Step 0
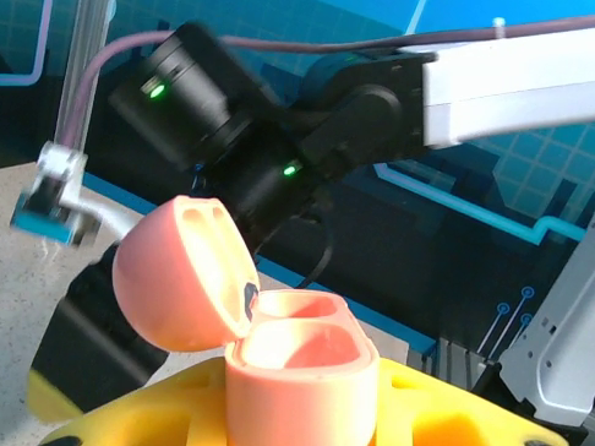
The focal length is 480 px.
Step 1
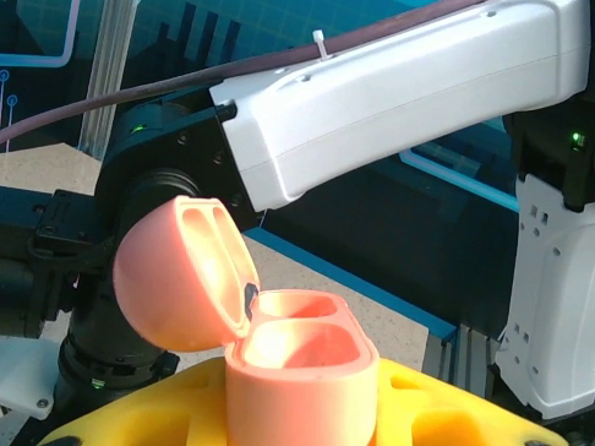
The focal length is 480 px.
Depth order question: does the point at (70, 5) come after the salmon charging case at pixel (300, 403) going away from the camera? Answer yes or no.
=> Yes.
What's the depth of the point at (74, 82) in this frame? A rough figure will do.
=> 81 cm.
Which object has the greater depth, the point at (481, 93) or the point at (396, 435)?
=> The point at (481, 93).
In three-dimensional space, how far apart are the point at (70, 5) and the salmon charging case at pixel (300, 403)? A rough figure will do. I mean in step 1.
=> 85 cm.
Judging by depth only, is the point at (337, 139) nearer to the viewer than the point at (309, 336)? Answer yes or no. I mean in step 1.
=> No.
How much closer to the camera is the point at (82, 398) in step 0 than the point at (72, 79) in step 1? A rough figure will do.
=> 57 cm.
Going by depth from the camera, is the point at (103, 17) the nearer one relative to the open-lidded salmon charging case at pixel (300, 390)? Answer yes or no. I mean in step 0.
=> No.
